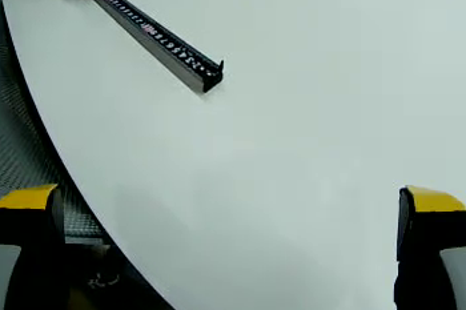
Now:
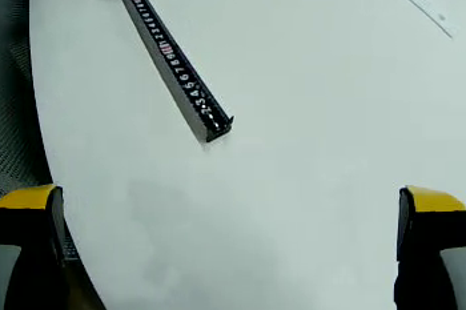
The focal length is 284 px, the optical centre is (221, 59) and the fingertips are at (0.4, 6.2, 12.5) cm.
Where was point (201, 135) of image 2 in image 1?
[197, 87]
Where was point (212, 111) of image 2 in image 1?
[202, 64]
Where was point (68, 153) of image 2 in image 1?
[71, 134]
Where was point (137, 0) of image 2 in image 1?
out of view
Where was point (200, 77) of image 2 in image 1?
[184, 42]
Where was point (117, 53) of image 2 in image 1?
[103, 42]
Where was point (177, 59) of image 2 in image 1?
[160, 33]
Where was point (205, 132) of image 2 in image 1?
[201, 84]
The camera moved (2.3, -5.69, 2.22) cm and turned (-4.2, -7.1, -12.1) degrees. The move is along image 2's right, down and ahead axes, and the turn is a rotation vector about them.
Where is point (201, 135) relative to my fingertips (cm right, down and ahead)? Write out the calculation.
In image 1: (197, 87)
Lens distortion: small
Without the rotation = (197, 87) rotated by (4.2, 7.1, 12.1) degrees = (229, 64)
Parallax in y = 64 - 135 = -71 px
Pixels from centre = 64 - 59 = 5 px
Depth = (focal length * move down - pixels from centre * move ahead) / parallax = (284 * (-5.69) - 5 * 2.22) / (-71) = (-1615.96 - 11.1) / (-71) = -1627.06 / (-71) = 22.9 cm
Right of the camera: about -1.7 cm
Down from the camera: about 6.3 cm
Offset = (right, down, depth) - fingertips = (-1.7, 6.3, 22.9) - (0.4, 6.2, 12.5) = (-2.1, 0.1, 10.4) cm
Would the fingertips close on that exact spot? no
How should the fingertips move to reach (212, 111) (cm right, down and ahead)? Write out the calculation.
In image 1: (202, 64)
Lens distortion: small
Without the rotation = (202, 64) rotated by (4.2, 7.1, 12.1) degrees = (239, 43)
Parallax in y = 43 - 111 = -68 px
Pixels from centre = 43 - 59 = -16 px
Depth = (focal length * move down - pixels from centre * move ahead) / parallax = (284 * (-5.69) - (-16) * 2.22) / (-68) = (-1615.96 - (-35.52)) / (-68) = -1580.44 / (-68) = 23.2 cm
Right of the camera = (x - centre x) * depth / focal length = (212 - 221) * 23.2 / 284 = -0.7 cm
Down from the camera = (y - centre y) * depth / focal length = (111 - 59) * 23.2 / 284 = 4.2 cm
Offset = (right, down, depth) - fingertips = (-0.7, 4.2, 23.2) - (0.4, 6.2, 12.5) = (-1.1, -2.0, 10.7) cm
Would the fingertips close on that exact spot? no
